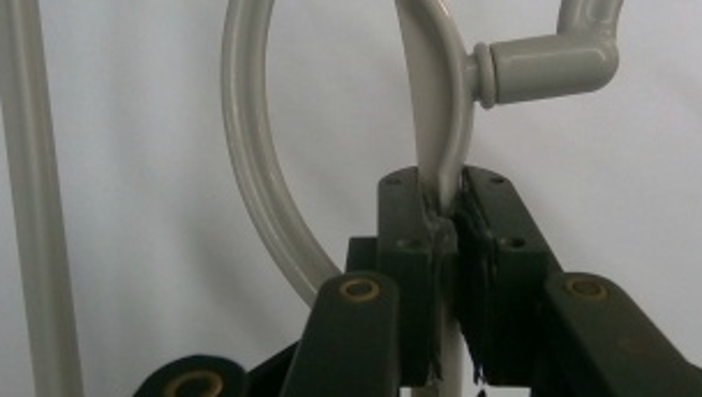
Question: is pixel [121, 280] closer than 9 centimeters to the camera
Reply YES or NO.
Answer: NO

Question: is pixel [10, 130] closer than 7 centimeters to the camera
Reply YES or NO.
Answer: NO

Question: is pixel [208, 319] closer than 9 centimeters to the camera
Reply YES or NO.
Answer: NO

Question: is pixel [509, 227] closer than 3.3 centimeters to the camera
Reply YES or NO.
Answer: NO

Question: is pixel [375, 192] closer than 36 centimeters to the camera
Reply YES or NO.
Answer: YES

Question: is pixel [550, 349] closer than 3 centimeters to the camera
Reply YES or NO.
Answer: NO

